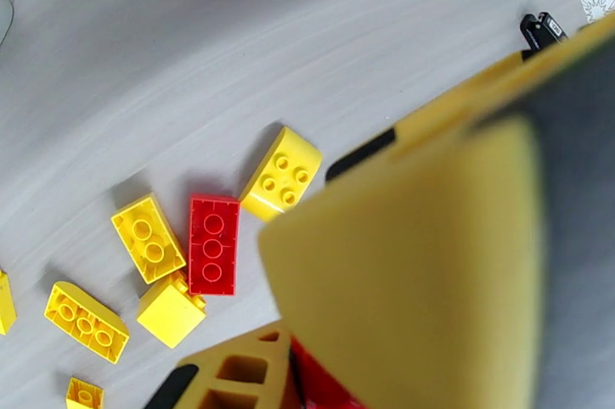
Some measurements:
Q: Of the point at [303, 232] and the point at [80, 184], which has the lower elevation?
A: The point at [80, 184] is lower.
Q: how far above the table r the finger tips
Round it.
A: The tips are 16 cm up.
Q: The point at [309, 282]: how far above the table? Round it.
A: It's 20 cm up.
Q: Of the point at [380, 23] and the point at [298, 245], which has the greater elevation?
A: It's the point at [298, 245].
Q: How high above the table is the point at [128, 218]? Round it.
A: It's 2 cm up.
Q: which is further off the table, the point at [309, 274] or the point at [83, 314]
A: It's the point at [309, 274].
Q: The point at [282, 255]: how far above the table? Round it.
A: Its height is 20 cm.
